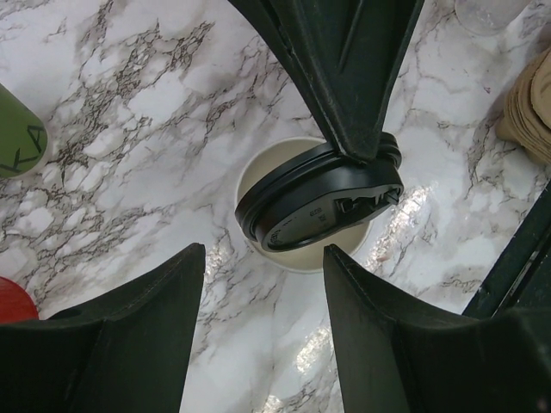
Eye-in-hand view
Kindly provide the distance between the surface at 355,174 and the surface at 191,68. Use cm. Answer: Best guess: 26.8 cm.
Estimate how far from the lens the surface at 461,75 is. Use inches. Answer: 14.3 in from the camera.
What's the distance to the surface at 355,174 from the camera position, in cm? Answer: Roughly 13.8 cm.
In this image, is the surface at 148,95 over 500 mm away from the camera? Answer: nope
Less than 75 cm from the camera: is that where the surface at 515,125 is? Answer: yep
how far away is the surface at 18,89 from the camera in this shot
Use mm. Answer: Estimated at 323 mm.
